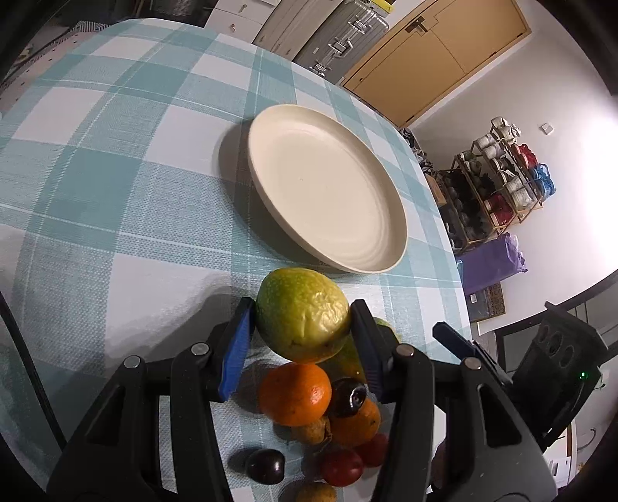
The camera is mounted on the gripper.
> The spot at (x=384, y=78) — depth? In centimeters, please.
Looks like 195.3 cm.
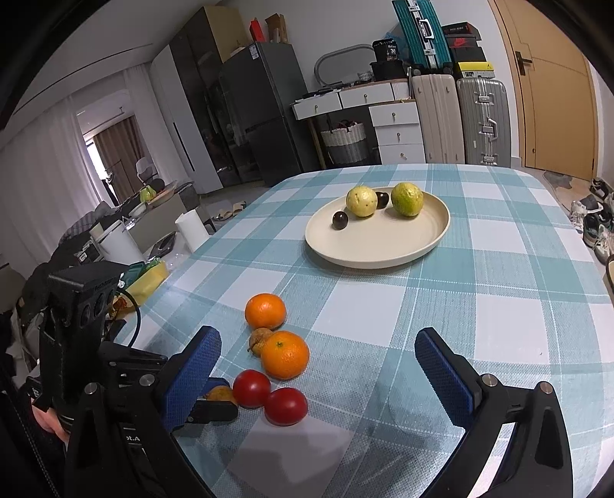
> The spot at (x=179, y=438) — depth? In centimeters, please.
Looks like 14.9 cm.
